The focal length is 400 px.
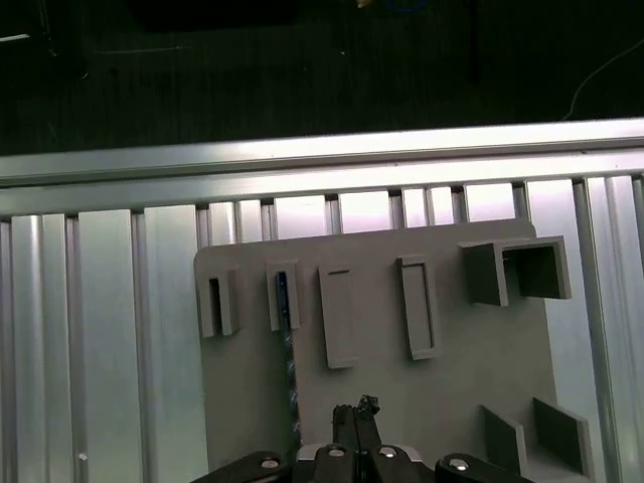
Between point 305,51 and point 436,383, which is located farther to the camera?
point 305,51

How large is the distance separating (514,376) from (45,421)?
0.277 m

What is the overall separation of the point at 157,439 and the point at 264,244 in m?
0.130

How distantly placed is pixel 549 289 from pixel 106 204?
0.847 ft

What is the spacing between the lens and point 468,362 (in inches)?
9.30

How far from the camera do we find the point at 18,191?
23.6 cm

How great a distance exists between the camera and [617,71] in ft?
3.657

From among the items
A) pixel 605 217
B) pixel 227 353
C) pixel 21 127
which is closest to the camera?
pixel 227 353

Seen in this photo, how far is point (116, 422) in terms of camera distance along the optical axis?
0.757 feet

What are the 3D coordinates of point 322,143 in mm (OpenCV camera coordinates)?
(1, -63, 244)

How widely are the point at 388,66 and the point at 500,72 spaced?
312 mm

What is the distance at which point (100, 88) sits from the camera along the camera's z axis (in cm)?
105.0

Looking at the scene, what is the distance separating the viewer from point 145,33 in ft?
3.469

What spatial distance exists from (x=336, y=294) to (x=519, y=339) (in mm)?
115

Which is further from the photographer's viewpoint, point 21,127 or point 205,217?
point 21,127

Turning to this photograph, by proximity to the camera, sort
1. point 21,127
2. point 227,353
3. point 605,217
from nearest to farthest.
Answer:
point 227,353, point 605,217, point 21,127

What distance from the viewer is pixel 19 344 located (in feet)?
0.756

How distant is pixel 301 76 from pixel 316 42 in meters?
0.105

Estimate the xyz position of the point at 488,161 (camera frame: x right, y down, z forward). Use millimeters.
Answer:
(106, -54, 250)

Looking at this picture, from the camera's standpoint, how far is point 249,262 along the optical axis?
0.769ft

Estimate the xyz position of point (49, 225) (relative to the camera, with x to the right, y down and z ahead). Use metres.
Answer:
(-0.162, -0.013, 0.236)

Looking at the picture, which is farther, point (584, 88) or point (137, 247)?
point (584, 88)

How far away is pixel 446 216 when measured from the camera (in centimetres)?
24.6
